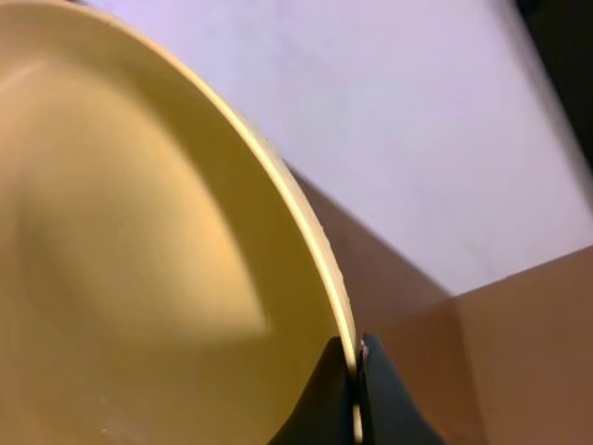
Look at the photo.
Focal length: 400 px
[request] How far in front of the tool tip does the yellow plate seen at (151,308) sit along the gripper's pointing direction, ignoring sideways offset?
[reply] 1.1in.
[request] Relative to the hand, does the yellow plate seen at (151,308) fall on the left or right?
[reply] Left.
